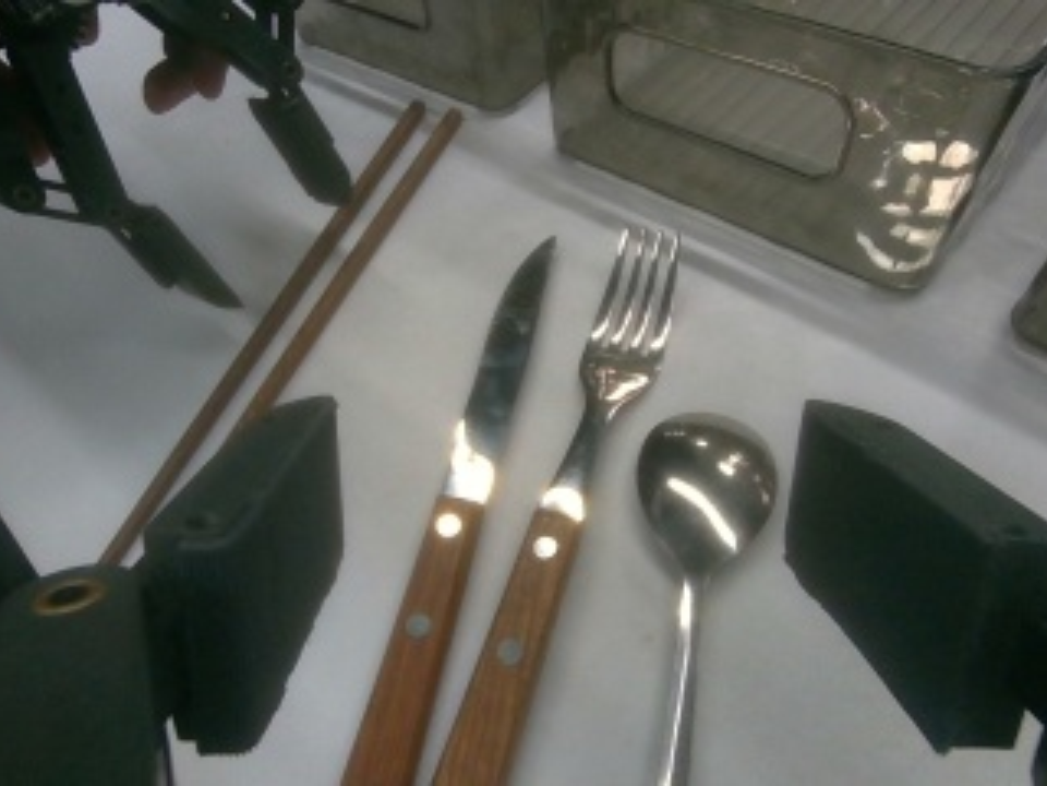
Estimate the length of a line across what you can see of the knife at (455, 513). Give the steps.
Real size ≈ 1.5 cm
Endpoints: (433, 506), (483, 522)
Apparent size = √((483 − 433)² + (522 − 506)²) = 52 px
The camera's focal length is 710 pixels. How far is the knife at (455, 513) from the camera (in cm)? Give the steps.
Distance from the camera = focal length × real size ÷ apparent size = 710 × 1.5 ÷ 52 = 20.5 cm
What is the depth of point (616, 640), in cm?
17.5
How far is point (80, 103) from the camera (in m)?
0.190
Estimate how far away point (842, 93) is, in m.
0.192
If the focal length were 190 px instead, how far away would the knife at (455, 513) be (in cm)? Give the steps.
Distance from the camera = focal length × real size ÷ apparent size = 190 × 1.5 ÷ 52 = 5.5 cm
